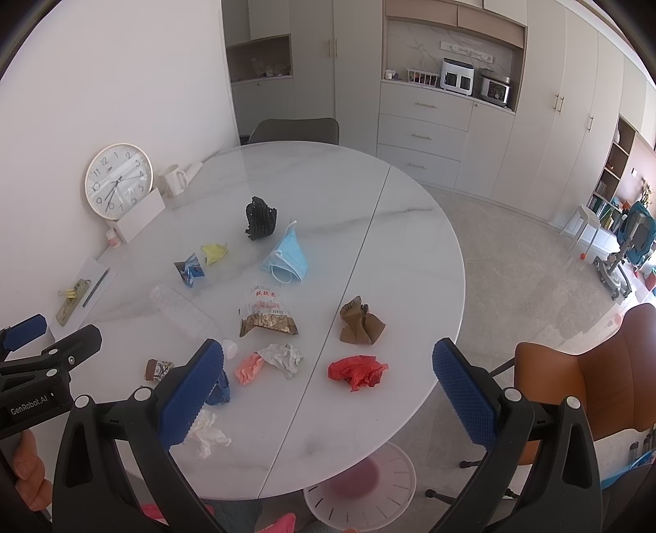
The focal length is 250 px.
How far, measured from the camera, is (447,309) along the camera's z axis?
1.487 feet

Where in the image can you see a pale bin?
[361, 488]

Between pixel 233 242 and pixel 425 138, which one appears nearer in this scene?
pixel 233 242

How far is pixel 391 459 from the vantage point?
1.627 feet

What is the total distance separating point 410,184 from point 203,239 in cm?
65.6

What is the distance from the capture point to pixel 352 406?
0.345 m

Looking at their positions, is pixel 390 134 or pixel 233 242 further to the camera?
pixel 390 134

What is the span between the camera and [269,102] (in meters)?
2.042

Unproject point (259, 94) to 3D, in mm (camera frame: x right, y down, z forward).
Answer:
(-662, -1742, 1997)

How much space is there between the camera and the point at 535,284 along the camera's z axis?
4.576 feet

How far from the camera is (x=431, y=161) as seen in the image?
6.604ft

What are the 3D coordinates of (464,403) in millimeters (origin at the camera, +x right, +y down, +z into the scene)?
(52, 50, 76)

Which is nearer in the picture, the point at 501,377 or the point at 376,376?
the point at 376,376

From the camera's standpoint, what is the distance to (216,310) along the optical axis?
0.466 meters

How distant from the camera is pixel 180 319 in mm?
449

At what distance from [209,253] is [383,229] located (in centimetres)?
41.8

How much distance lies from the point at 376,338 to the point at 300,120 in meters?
1.097

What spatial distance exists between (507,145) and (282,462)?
2485 mm

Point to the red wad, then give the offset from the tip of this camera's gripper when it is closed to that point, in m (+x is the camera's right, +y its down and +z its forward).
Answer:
[358,371], offset (0.045, 0.106, 0.210)
